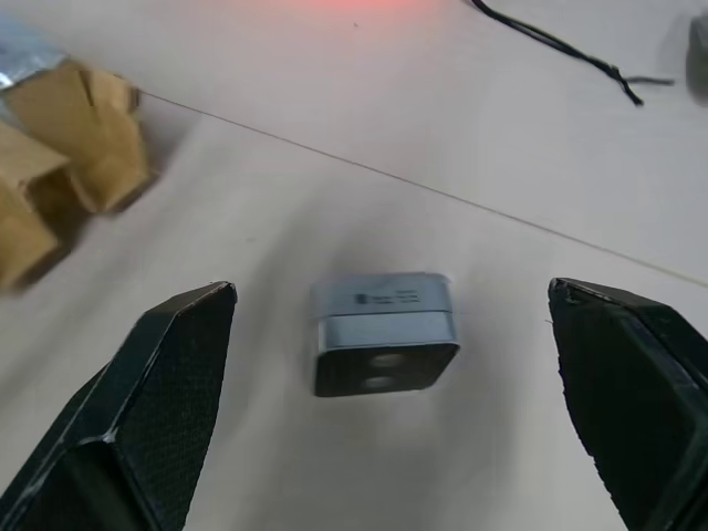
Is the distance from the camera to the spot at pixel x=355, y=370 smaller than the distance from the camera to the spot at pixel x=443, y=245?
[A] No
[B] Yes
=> B
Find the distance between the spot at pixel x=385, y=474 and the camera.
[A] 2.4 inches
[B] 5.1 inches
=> B
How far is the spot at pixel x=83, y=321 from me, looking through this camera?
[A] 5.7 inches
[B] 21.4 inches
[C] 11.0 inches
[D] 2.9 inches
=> A
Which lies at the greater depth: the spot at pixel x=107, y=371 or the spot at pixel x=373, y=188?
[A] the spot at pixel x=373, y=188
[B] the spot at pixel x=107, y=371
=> A
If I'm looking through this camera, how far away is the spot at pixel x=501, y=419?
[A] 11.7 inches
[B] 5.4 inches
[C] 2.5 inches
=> B
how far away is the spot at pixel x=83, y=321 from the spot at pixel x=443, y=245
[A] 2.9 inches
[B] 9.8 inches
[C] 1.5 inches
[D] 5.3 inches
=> D
